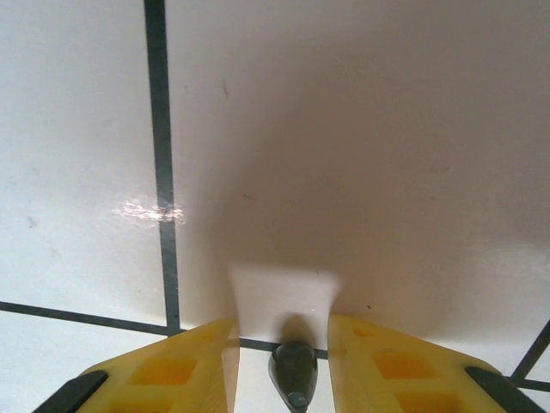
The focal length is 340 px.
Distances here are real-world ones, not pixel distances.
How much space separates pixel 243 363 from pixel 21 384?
3.32 inches

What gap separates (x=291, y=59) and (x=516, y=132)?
4.5 cm

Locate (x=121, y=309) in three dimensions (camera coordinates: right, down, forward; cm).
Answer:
(-4.4, 2.9, 9.8)

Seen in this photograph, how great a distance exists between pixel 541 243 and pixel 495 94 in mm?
37

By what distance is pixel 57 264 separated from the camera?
0.09 m

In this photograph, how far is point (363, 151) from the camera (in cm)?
6.9

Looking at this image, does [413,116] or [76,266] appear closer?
[413,116]

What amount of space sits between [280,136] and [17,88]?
0.181ft

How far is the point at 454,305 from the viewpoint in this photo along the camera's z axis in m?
0.09

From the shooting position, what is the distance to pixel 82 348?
108 millimetres

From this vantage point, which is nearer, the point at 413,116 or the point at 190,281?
the point at 413,116

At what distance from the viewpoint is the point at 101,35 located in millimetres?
63

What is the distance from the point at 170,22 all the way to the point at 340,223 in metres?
0.05

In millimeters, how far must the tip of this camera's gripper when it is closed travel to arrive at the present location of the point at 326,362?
19

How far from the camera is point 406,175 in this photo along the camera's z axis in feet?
0.23

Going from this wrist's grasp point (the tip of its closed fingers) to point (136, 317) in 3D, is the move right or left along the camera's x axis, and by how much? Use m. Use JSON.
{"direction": "left", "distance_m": 0.043}

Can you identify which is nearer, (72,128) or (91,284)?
(72,128)

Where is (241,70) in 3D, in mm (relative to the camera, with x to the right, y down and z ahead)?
(-6, -26, 64)

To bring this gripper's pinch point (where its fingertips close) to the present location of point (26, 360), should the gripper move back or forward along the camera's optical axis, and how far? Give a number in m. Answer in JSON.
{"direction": "forward", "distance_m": 0.021}

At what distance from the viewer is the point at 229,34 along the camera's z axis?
0.06 m

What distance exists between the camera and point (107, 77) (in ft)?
0.22

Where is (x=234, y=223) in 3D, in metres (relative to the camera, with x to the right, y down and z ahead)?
(-0.010, 0.003, 0.080)

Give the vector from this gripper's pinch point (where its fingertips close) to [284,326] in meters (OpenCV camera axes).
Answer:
(0.001, -0.002, 0.002)

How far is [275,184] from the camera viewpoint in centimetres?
7.4

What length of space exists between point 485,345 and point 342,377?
45 millimetres
